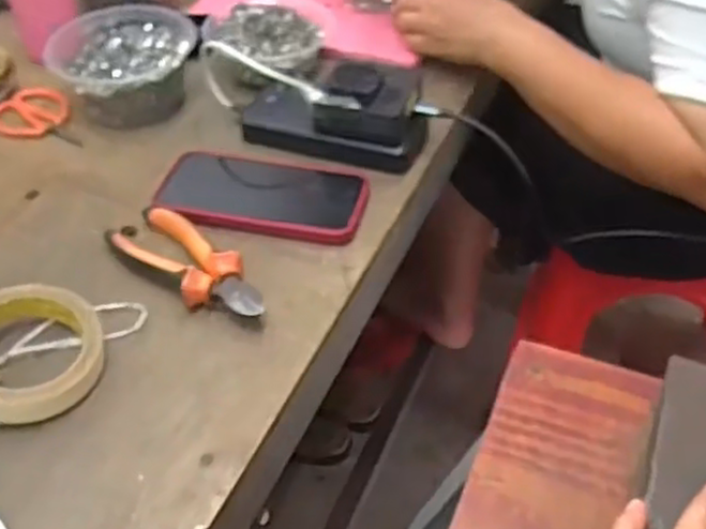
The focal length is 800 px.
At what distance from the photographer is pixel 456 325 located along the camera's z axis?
122.7 centimetres

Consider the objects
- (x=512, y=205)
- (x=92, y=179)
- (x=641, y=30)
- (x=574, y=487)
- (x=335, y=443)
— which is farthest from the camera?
(x=335, y=443)

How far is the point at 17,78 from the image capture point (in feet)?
2.652

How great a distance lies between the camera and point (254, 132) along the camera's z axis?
2.319 feet

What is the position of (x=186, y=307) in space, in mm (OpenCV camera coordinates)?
(-120, 31, 571)

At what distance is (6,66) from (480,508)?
1.982 ft

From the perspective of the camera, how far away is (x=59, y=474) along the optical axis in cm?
46.6

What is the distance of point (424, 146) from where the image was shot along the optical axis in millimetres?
704

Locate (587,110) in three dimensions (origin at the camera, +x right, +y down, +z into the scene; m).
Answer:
(0.207, -0.136, 0.721)

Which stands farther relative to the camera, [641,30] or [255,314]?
[641,30]

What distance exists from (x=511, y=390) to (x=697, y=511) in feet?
0.612

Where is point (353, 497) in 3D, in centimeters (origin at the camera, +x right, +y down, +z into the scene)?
(0.0, 31.1, 107.2)

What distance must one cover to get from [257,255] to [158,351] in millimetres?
105

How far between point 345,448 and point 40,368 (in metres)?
0.780

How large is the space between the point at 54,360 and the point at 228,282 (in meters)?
0.130

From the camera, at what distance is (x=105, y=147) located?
70.9cm

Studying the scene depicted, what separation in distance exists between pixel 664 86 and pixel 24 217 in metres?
0.556

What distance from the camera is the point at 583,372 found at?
1.865 feet

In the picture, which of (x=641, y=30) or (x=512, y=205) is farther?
(x=512, y=205)

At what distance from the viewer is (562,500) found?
502 millimetres

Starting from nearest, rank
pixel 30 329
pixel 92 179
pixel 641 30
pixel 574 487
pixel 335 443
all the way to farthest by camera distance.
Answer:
pixel 574 487, pixel 30 329, pixel 92 179, pixel 641 30, pixel 335 443

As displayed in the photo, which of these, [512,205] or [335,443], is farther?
[335,443]

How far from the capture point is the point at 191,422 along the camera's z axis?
0.501 metres
